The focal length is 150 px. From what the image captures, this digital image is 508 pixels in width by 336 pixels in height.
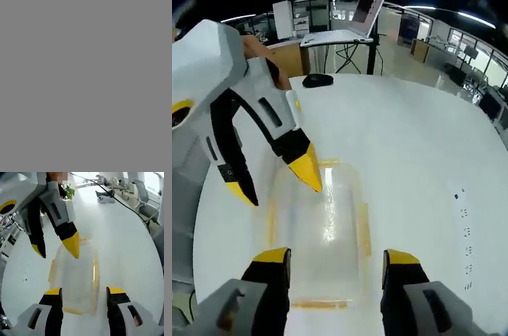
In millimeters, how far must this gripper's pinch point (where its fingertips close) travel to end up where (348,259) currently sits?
100

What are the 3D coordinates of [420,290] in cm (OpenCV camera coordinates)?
(4.2, 5.9, 4.5)

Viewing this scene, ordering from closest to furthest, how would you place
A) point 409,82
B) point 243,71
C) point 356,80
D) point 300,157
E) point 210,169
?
point 243,71 → point 300,157 → point 210,169 → point 356,80 → point 409,82

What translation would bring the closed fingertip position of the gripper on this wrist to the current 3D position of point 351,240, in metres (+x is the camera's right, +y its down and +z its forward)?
(0.012, 0.046, 0.084)

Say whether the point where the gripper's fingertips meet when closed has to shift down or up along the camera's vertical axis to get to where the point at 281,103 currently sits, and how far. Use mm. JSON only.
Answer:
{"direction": "up", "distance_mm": 110}

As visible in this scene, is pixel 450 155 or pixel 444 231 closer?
pixel 444 231

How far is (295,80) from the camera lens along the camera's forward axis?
46.9 centimetres

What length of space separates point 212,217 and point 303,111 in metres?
0.336

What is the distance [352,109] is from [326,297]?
1.324 feet

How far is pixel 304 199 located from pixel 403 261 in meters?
0.191

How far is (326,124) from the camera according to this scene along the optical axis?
12.98 inches

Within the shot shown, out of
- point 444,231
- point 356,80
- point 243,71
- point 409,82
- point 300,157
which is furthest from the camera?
point 409,82

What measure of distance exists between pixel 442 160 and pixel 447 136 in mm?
109

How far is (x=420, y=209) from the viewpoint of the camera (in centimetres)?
23.2

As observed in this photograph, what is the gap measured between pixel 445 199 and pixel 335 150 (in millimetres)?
250

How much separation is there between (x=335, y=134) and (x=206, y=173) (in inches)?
13.62

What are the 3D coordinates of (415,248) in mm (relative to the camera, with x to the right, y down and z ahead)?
(130, 132, 197)

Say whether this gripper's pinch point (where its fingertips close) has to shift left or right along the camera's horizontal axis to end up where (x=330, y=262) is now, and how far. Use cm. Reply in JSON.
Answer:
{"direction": "left", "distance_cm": 1.9}

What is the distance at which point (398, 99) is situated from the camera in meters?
0.406

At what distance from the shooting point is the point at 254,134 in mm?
320

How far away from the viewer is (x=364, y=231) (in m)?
0.215

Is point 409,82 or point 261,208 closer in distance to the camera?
point 261,208

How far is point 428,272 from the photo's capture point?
172 mm

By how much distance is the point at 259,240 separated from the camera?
0.649ft

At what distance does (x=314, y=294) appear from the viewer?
159mm

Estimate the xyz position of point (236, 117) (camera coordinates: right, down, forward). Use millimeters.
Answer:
(-329, -172, 368)
